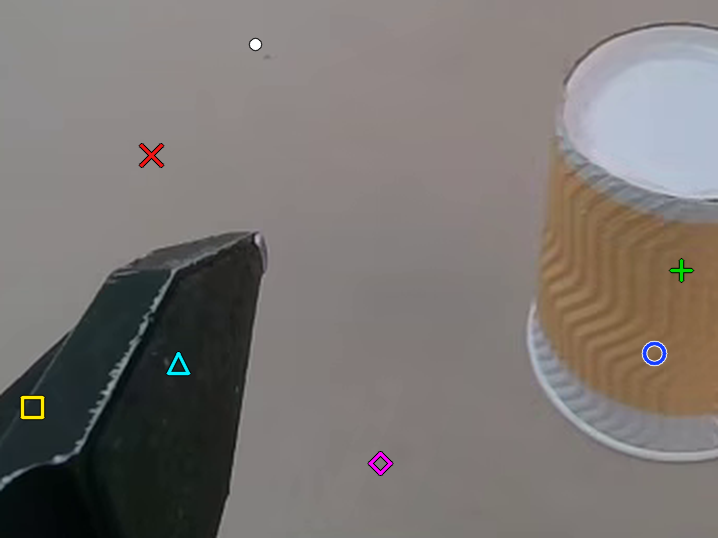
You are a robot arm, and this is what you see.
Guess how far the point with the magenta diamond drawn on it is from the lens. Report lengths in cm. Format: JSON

{"value_cm": 21.1}

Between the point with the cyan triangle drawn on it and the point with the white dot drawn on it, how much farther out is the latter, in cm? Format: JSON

{"value_cm": 26.6}

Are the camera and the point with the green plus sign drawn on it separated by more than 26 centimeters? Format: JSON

{"value": false}

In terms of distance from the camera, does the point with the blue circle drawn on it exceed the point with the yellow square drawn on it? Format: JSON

{"value": true}

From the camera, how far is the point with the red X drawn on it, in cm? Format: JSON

{"value_cm": 30.8}

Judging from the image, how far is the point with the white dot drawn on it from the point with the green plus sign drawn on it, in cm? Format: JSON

{"value_cm": 23.1}

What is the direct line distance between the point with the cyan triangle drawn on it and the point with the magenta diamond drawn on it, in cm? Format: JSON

{"value_cm": 14.3}

